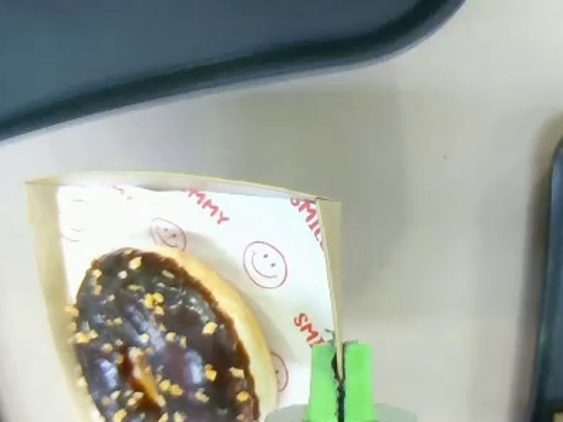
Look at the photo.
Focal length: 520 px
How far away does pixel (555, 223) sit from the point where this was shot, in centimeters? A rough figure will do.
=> 28
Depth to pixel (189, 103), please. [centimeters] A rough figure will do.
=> 34
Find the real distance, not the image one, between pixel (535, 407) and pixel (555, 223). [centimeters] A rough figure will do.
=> 14
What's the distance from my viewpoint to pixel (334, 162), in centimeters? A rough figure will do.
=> 32
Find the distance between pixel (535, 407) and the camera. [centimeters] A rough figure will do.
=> 31
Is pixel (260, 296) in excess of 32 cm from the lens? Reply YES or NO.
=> NO
